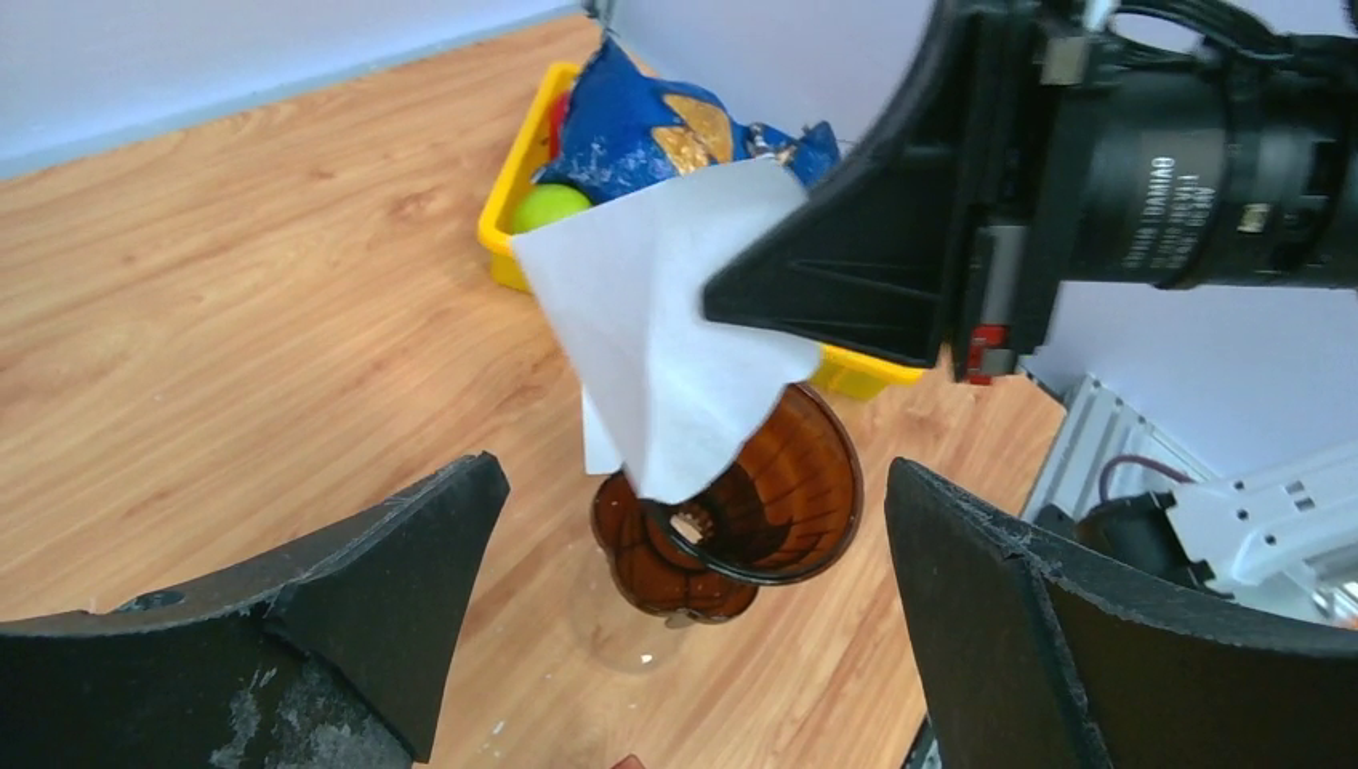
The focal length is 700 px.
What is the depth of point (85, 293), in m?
0.439
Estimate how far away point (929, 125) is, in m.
0.178
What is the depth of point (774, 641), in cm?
47.1
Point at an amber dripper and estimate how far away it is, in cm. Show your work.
Position in the image: (771, 521)
Edges: (613, 575), (856, 455)
Size in the image = sqrt((856 - 613)**2 + (575 - 455)**2) = 271 px
True size ~ 12.2 cm
Depth = focal length * true size / size in the image = 700 * 12.2 / 271 = 31.5 cm
